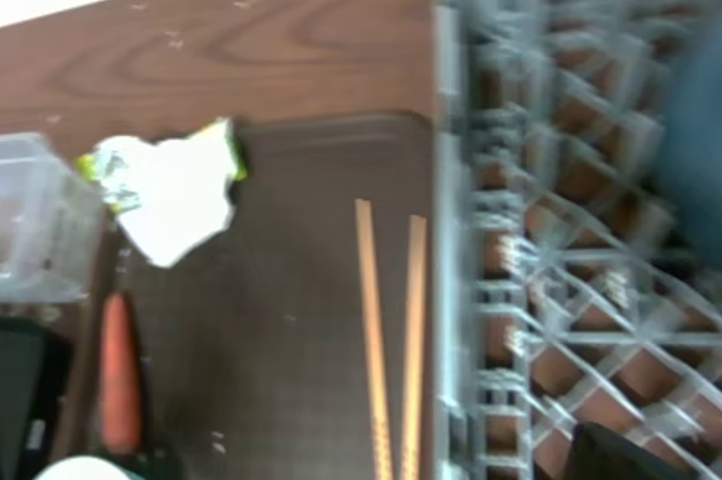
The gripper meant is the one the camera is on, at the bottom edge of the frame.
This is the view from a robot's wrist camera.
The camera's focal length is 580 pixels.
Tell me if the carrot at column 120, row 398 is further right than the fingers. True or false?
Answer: false
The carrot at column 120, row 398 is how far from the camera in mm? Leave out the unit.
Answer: 455
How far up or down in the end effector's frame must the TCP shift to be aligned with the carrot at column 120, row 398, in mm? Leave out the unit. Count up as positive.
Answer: -215
